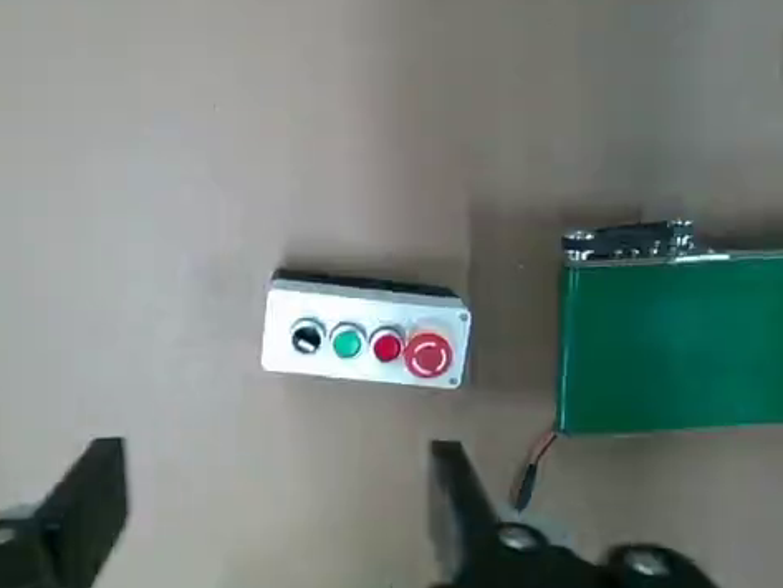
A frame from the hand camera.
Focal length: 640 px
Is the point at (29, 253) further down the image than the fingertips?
no
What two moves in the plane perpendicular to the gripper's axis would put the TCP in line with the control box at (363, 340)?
0.041 m right; 0.068 m down
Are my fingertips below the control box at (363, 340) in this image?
yes
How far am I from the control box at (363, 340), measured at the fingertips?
0.374 m
